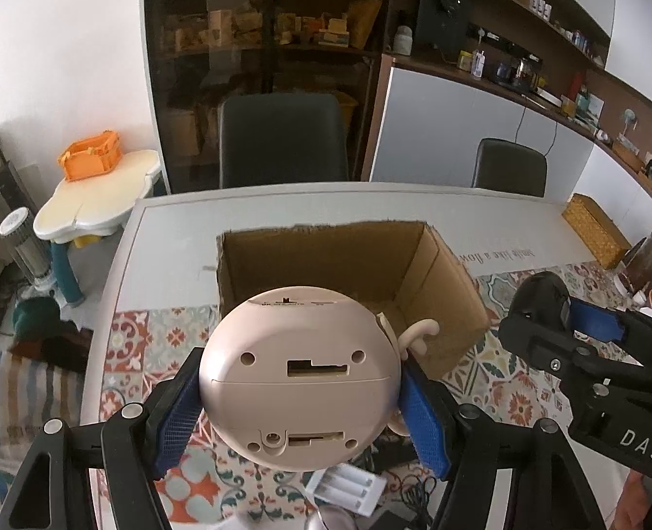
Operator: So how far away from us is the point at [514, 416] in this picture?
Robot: 32.2 cm
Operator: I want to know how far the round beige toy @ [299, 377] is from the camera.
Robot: 8.4 cm
